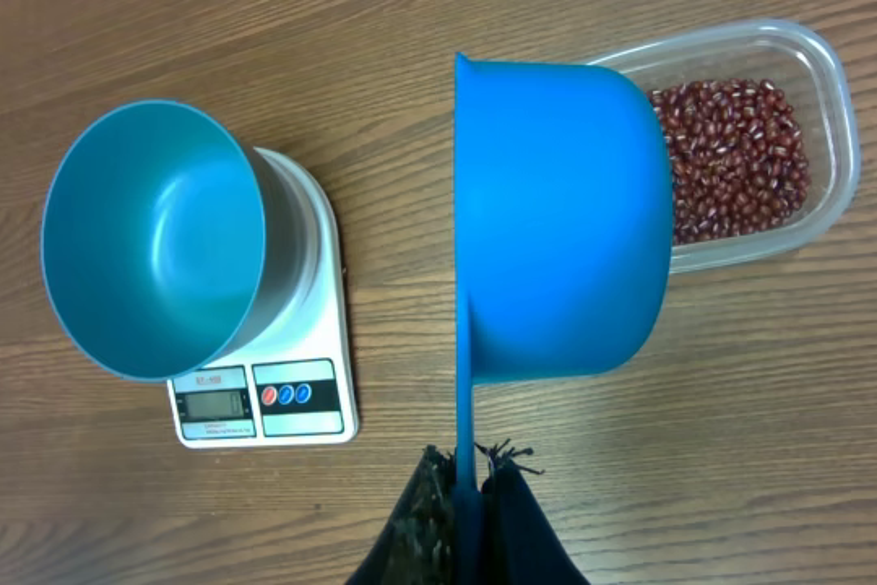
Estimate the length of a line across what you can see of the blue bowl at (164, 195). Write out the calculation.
True size: about 16.6 cm
Opposite edges: (151, 379), (168, 101)
Size in pixels = sqrt((168 - 151)^2 + (379 - 101)^2) = 279 px
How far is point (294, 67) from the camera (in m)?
0.41
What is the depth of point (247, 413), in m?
0.39
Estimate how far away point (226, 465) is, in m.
0.42
